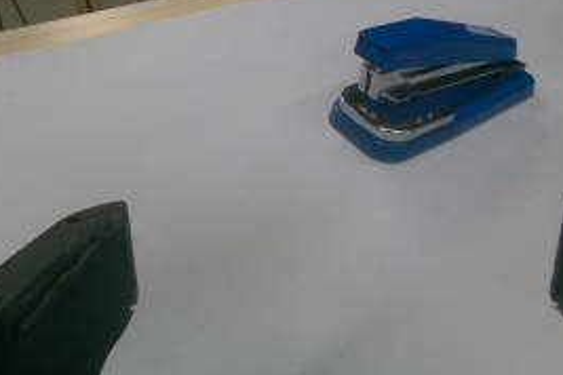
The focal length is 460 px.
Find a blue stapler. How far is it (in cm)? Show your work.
Position in the image: (443, 76)
Opposite edges: (329, 120), (509, 36)
Apparent span = √((509 − 329)² + (120 − 36)²) = 199 px
Physical span ≈ 11.7 cm
Depth = focal length × physical span / apparent span = 460 × 11.7 / 199 = 27.0 cm
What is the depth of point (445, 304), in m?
0.180
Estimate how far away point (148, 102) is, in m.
0.279
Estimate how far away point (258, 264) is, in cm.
19.2
